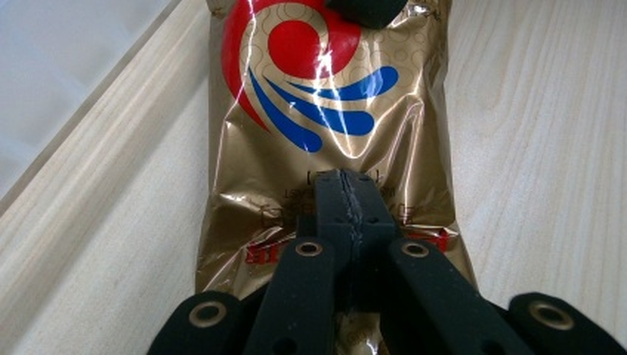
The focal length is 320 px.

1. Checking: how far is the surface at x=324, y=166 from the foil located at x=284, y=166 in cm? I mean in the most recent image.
1.1 cm
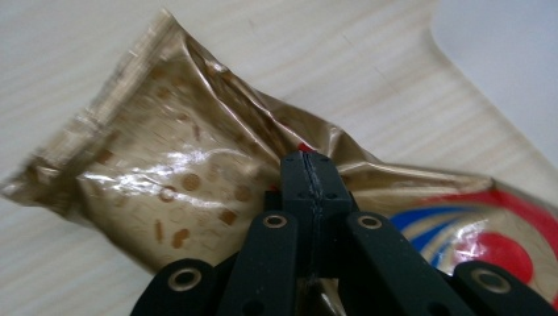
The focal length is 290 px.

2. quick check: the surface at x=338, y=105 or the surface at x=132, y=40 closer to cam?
the surface at x=338, y=105
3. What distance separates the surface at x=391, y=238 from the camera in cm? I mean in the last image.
6.5 cm
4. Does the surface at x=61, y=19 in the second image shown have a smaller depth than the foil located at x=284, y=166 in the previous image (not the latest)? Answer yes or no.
no
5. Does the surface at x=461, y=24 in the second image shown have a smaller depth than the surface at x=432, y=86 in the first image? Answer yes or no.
no
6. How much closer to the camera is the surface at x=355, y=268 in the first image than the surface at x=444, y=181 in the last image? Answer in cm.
2.2 cm
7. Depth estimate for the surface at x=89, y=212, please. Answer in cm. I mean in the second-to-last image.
11.1 cm
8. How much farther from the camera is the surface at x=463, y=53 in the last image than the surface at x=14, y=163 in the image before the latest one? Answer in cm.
3.3 cm
